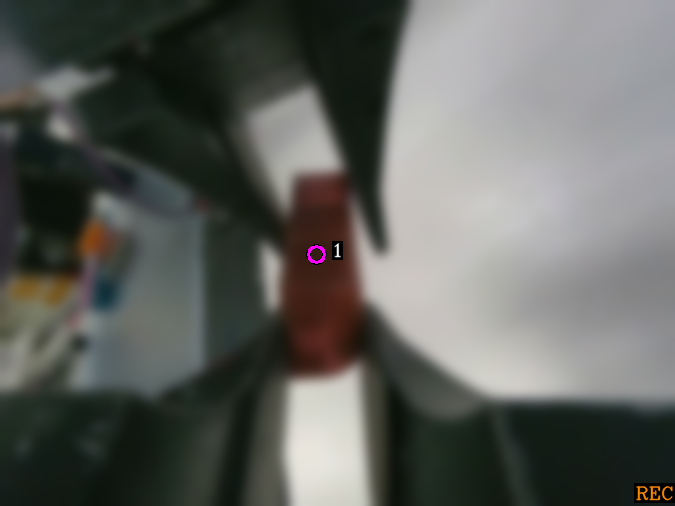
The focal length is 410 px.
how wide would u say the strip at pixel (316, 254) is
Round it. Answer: 2 cm
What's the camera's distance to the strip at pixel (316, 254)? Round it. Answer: 12 cm
